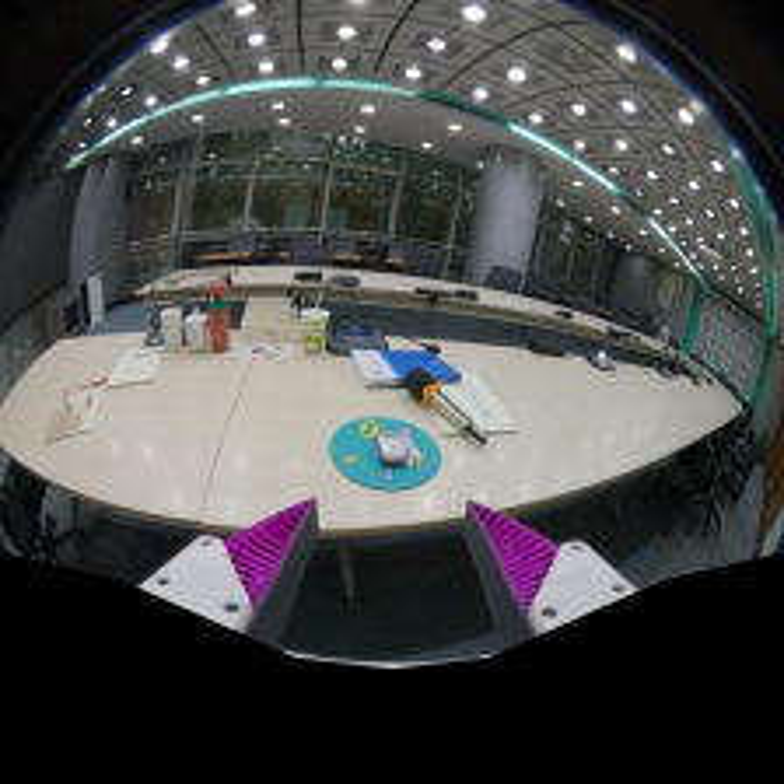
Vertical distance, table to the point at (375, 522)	0.0 inches
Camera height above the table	15.6 inches
